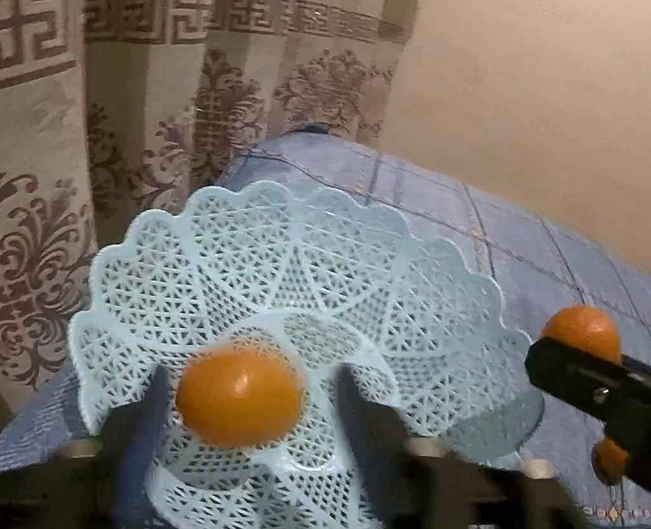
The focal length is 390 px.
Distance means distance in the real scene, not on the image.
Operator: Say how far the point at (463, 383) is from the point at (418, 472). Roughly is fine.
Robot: Close to 138 millimetres.
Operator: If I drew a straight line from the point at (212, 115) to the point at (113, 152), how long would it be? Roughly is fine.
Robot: The distance is about 151 millimetres.
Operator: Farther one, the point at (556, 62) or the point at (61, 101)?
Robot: Probably the point at (556, 62).
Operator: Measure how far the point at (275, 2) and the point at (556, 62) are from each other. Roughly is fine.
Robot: The distance is about 938 millimetres.
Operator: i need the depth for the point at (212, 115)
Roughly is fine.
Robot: Estimated at 361 millimetres.
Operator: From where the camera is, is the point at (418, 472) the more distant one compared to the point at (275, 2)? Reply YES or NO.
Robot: NO
